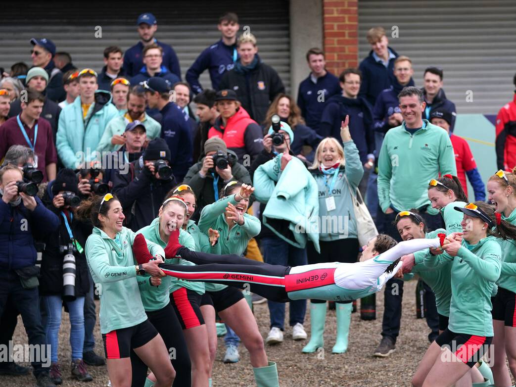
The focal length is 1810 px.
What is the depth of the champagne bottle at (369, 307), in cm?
2148.4
